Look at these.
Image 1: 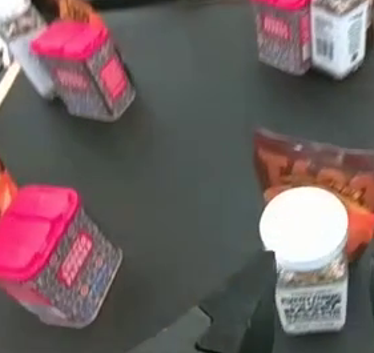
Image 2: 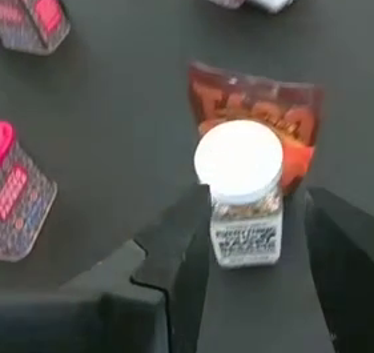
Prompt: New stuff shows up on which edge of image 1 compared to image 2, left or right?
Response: left

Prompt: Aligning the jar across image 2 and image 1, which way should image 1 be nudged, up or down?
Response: up

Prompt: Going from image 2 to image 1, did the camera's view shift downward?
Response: no

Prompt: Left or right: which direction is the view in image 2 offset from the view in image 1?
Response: right

